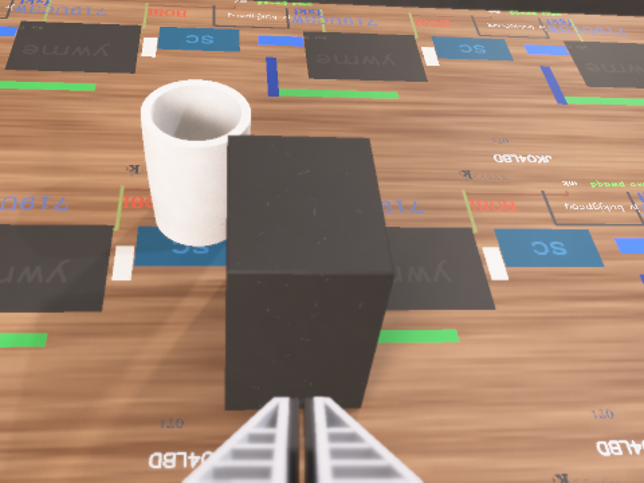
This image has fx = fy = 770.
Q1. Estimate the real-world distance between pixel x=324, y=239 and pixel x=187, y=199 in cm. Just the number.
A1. 10

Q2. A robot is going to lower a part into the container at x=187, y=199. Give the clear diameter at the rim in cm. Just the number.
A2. 4

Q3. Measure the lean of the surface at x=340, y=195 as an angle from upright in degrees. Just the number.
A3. 90

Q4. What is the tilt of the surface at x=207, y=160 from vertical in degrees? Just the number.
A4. 1

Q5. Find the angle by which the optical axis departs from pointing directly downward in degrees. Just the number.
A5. 43

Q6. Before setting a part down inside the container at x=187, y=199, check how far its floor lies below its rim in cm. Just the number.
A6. 5

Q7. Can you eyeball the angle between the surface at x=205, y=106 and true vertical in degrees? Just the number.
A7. 1

